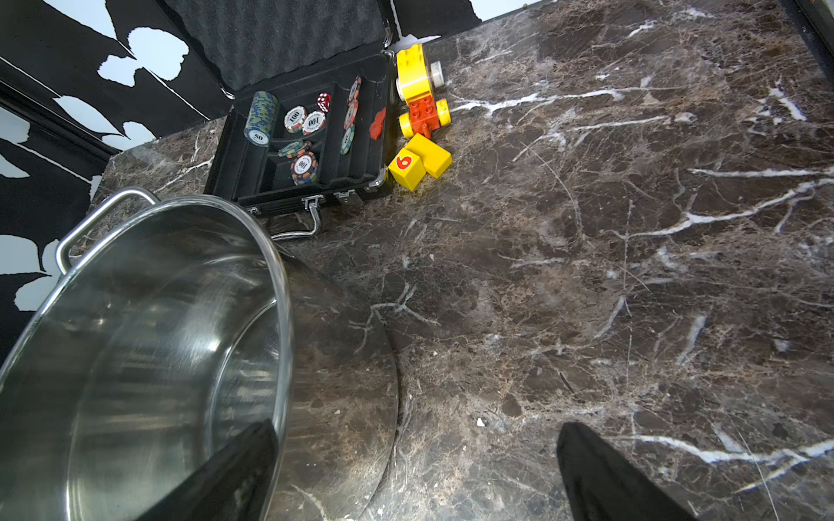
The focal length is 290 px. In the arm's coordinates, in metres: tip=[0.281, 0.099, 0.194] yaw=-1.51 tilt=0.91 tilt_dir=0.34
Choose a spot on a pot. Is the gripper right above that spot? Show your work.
Pot: pixel (192, 335)
Where the gripper would land: (485, 413)
Error right in the image ≈ -0.288 m
Error up in the image ≈ 0.065 m
Image right, in the arm's axes = (cos(yaw), sin(yaw)) = (cos(-1.51), sin(-1.51)) = (0.061, -0.998)
Image up, in the arm's axes = (-sin(yaw), cos(yaw)) = (0.998, 0.061)
Move = error right · image right + error up · image up = -0.288 · (0.061, -0.998) + 0.065 · (0.998, 0.061) = (0.047, 0.291) m
Target = tip + move = (0.281, 0.099) + (0.047, 0.291) = (0.328, 0.390) m
Length of the move = √(0.047² + 0.291²) = 0.295 m
Lined up (within 0.02 m)? 0.295 ≥ 0.02, so no
